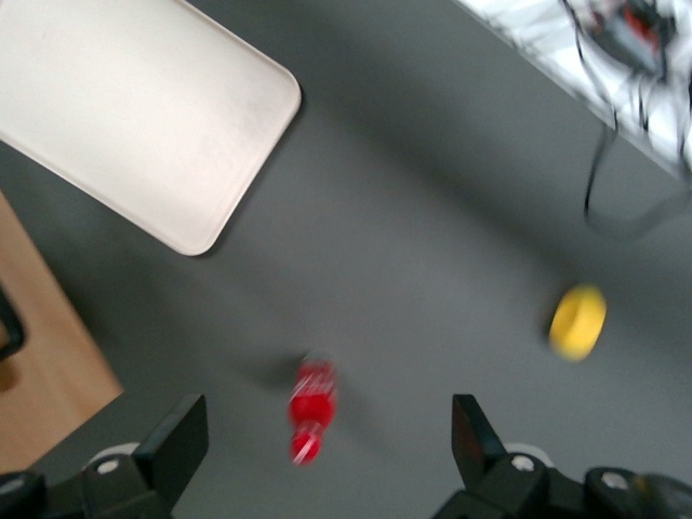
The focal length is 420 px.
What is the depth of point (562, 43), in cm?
52.4
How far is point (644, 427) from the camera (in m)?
0.597
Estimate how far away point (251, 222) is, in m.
0.554
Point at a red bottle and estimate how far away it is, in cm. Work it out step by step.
Position in the image: (314, 399)
Edges: (290, 405), (333, 416)
Span in the image = sqrt((333 - 290)**2 + (416 - 405)**2) = 44 px
Physical span ~ 4.9 cm
Distance = focal length * physical span / span in the image = 420 * 4.9 / 44 = 46.8 cm
